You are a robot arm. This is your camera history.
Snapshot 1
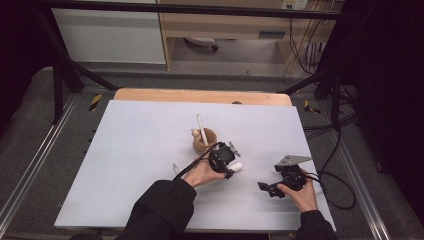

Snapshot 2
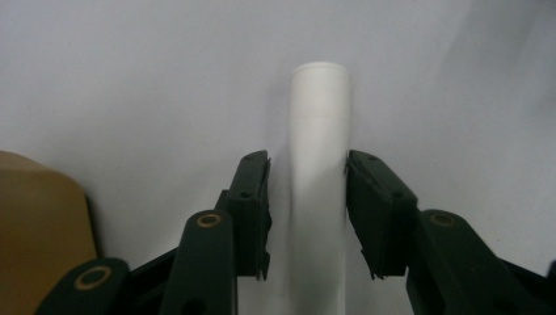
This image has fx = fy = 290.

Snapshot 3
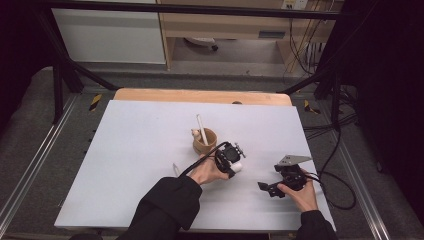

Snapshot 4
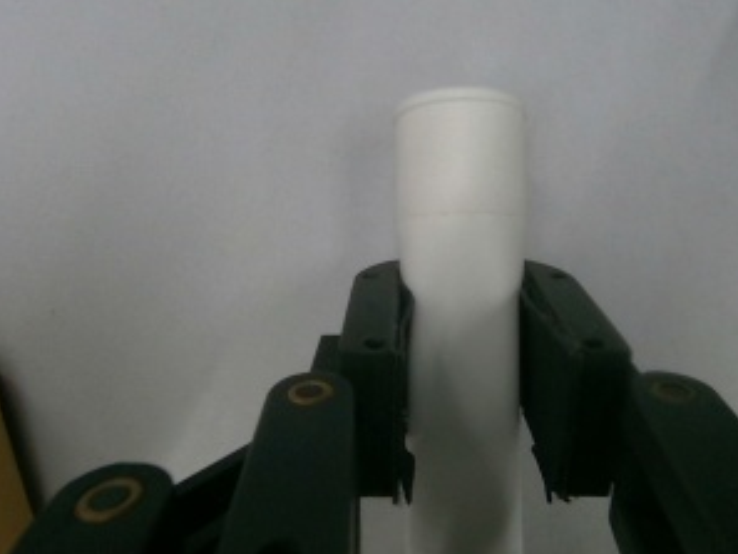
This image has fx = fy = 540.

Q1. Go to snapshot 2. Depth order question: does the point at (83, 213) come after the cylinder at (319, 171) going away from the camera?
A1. yes

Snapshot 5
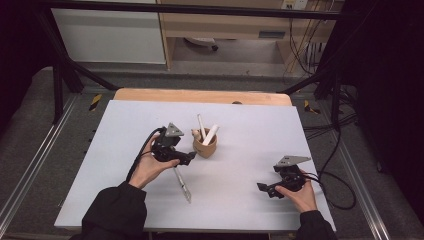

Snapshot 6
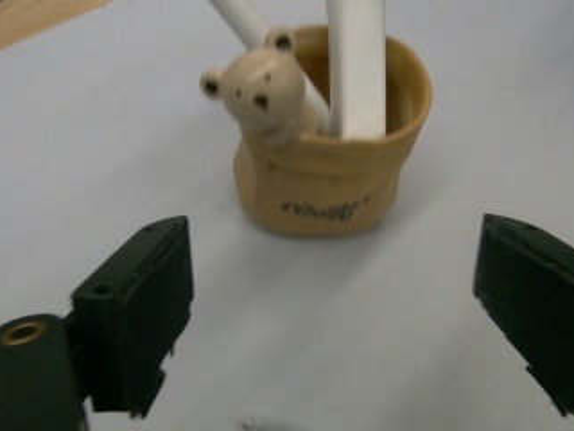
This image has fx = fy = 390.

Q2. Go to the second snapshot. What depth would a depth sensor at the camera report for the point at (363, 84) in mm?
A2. The z-distance from the camera to the point at (363, 84) is 128 mm.

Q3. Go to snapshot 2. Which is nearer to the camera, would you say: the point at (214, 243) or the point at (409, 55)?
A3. Out of the point at (214, 243) and the point at (409, 55), closest to the camera is the point at (214, 243).

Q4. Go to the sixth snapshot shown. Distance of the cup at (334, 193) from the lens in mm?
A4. The estimated depth of the cup at (334, 193) from the camera is 163 mm.

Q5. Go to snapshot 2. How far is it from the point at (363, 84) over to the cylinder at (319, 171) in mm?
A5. Measured point to point, the point at (363, 84) and the cylinder at (319, 171) are 62 mm apart.

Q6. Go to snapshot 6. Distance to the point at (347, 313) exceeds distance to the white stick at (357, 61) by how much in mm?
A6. The point at (347, 313) is more remote from the camera than the white stick at (357, 61) by 40 mm.

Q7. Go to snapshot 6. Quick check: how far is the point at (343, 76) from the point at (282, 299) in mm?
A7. Going straight from the point at (343, 76) to the point at (282, 299) covers 106 mm.

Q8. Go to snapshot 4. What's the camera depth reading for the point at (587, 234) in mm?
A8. The point at (587, 234) lies at roughly 110 mm from the camera.

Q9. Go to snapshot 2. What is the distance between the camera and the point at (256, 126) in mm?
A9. Along the camera's viewing axis, the point at (256, 126) is 125 mm out.

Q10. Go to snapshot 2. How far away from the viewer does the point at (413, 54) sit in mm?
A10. Relative to the camera, the point at (413, 54) sits at a depth of 131 mm.

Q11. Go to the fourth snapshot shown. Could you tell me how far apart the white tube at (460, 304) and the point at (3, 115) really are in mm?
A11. Straight-line distance, the white tube at (460, 304) to the point at (3, 115): 113 mm.

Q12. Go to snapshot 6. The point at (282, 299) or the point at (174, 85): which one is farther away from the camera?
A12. Of the point at (282, 299) and the point at (174, 85), the one sitting further away is the point at (174, 85).

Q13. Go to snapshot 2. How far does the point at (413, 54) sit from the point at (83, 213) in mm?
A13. The 3D distance between the point at (83, 213) and the point at (413, 54) comes to 155 mm.

